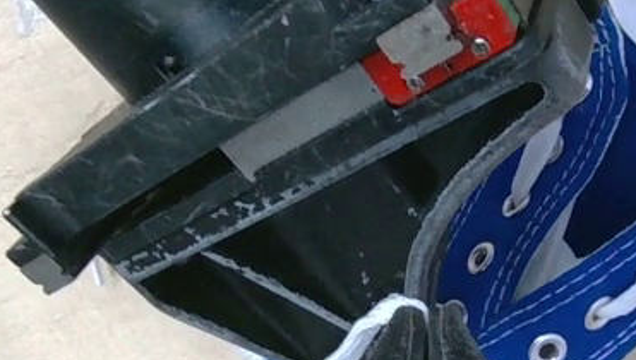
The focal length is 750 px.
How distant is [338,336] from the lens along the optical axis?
0.542 feet

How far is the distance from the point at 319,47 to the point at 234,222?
4.4 cm

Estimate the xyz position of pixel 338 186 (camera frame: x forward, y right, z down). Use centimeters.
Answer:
(13.8, 0.4, 0.1)

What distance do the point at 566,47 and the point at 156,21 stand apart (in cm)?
5.9

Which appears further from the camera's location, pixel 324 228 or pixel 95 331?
pixel 95 331

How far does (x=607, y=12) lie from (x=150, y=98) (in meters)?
0.128

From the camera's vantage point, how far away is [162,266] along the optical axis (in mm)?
145

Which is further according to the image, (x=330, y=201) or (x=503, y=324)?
(x=503, y=324)

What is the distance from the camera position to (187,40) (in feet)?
0.378

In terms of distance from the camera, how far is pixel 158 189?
14.0 cm

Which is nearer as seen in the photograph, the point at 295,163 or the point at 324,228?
the point at 295,163

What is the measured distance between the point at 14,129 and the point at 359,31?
0.803ft

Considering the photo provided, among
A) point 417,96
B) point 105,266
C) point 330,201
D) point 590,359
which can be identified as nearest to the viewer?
point 417,96

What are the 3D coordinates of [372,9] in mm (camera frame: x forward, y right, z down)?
(93, 7, -21)

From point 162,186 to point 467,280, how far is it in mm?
90

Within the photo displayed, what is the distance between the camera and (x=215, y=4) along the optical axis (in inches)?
4.43

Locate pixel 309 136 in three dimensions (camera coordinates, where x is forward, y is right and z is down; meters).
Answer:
(0.113, -0.001, -0.006)

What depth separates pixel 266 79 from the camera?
103 mm

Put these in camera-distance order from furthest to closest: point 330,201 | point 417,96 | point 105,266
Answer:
1. point 105,266
2. point 330,201
3. point 417,96

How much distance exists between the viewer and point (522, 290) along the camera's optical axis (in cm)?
18.9

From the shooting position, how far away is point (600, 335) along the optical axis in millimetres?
176

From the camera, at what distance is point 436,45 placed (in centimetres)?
9.3
